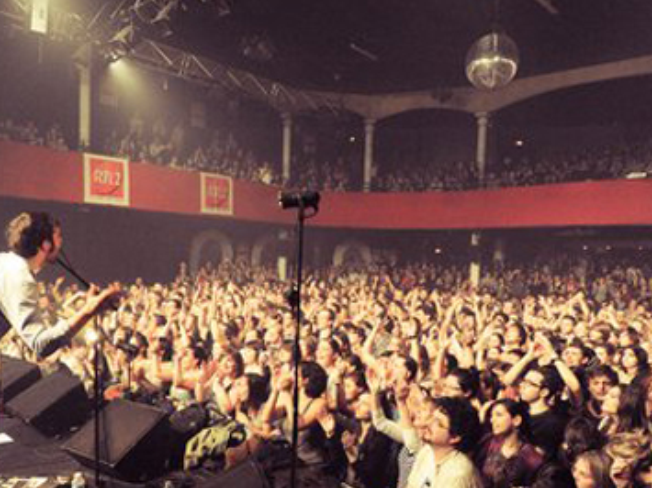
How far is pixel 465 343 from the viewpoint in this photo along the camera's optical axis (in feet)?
22.0

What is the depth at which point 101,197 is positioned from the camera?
1218 centimetres

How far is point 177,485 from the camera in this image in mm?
3173

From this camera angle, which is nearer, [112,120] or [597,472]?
[597,472]

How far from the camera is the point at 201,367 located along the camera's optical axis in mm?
5243

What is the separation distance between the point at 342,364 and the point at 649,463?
2075mm

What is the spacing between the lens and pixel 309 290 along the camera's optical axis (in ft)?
40.0

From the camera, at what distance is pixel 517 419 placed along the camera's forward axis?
122 inches

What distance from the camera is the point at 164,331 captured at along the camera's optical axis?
643cm

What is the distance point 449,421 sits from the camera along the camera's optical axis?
264cm

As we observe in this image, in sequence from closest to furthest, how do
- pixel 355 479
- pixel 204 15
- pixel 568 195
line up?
pixel 355 479 → pixel 204 15 → pixel 568 195

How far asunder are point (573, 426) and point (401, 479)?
100cm

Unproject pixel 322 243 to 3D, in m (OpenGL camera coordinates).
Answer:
(-0.16, -0.01, -19.49)

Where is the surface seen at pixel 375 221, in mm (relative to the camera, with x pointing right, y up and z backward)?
(1409, 633, -17249)

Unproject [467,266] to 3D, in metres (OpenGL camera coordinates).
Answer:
(4.49, -0.79, -19.02)

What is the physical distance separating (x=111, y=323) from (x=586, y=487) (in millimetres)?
6721

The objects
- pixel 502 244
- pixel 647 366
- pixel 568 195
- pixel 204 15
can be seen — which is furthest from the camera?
pixel 502 244

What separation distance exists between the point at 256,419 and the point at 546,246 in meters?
16.2

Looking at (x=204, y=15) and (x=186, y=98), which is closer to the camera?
(x=204, y=15)

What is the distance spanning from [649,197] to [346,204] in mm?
7647

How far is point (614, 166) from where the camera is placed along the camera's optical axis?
15.8 m

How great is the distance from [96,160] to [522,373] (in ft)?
33.5

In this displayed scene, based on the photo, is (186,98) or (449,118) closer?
(186,98)
